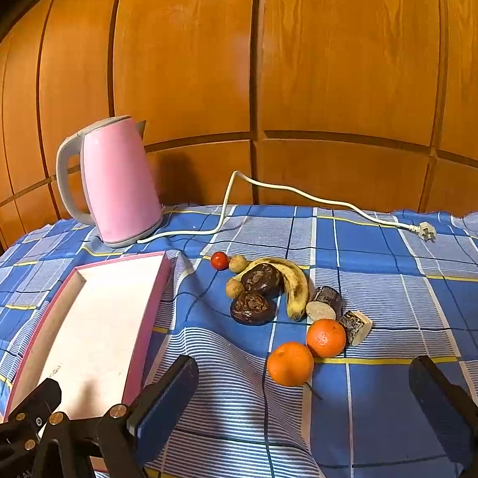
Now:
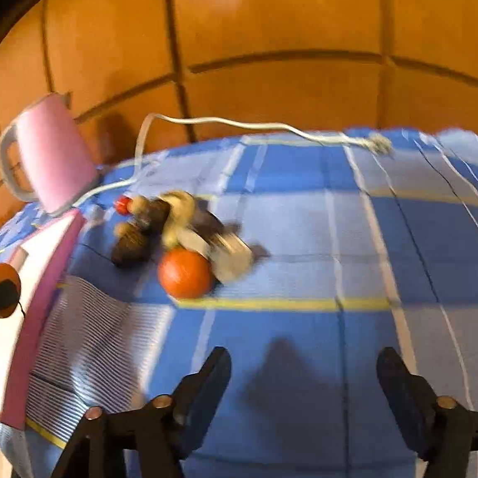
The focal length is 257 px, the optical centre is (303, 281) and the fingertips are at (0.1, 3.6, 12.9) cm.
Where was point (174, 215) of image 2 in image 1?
[290, 283]
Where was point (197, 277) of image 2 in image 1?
[341, 341]
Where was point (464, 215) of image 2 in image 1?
out of view
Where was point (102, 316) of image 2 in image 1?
[252, 370]
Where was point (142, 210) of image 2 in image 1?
[248, 271]
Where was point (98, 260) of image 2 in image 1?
[217, 315]
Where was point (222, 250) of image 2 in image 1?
[358, 322]
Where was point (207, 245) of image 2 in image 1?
[337, 315]
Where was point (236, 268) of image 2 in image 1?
[362, 335]
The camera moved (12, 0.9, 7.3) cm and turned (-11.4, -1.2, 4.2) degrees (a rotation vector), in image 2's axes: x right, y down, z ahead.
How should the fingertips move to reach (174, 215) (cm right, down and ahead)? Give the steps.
Same point in image 1: (290, 283)
Lens distortion: too large to triangulate
Estimated depth ≈ 22.7 cm
Right of the camera ≈ -12.9 cm
Down from the camera ≈ -6.6 cm
Offset = (right, down, depth) - fingertips = (-12.9, -6.6, 22.7) - (0.1, 3.6, 12.9) = (-13.0, -10.2, 9.8) cm
Would closing now pinch that exact spot? no
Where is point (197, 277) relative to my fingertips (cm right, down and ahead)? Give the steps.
Same point in image 1: (341, 341)
Lens distortion: small
Corrected for the turn = (341, 341) rotated by (11.4, 1.2, -4.2) degrees = (348, 286)
Disparity in x = 348 - 197 = 151 px
Pixels from centre = 348 - 303 = 45 px
Depth = (focal length · move right - pixels from centre · move ahead) / disparity = (257 · 12 - 45 · 7.3) / 151 = (3084 - 328.5) / 151 = 2755.5 / 151 = 18.2 cm
Right of the camera ≈ -8.0 cm
Down from the camera ≈ -0.3 cm
Offset = (right, down, depth) - fingertips = (-8.0, -0.3, 18.2) - (0.1, 3.6, 12.9) = (-8.1, -3.9, 5.3) cm
Would closing now pinch that exact spot? no
